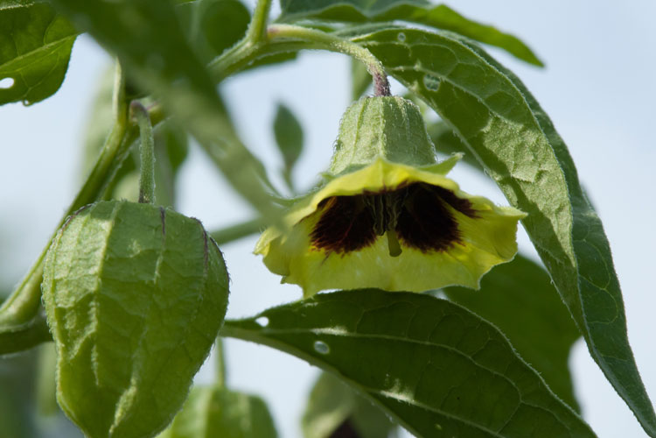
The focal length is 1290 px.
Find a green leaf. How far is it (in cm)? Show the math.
Position in the image: (527, 319)
Edges: (491, 271), (578, 410)
Apparent span = √((578 − 491)² + (410 − 271)²) = 164 px
True span ≈ 1.3 cm
Distance = focal length × true span ÷ apparent span = 1290 × 1.3 ÷ 164 = 10.2 cm
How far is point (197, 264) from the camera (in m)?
0.064
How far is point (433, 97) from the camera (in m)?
0.070
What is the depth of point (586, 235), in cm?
6.6
